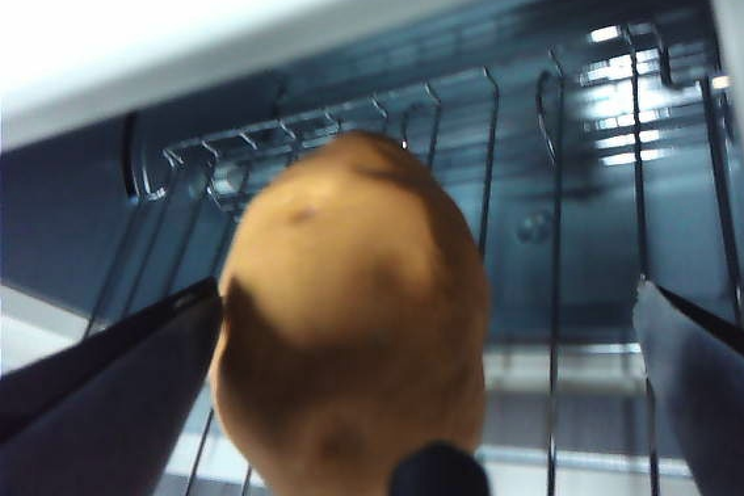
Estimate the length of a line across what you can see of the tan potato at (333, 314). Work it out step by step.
Physical span ~ 5.4 cm
Edge pixels: (224, 310), (485, 320)
Span in the image = sqrt((485 - 224)**2 + (320 - 310)**2) = 261 px
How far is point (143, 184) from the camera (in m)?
0.30
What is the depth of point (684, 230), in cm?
22.2
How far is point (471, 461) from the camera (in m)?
0.07
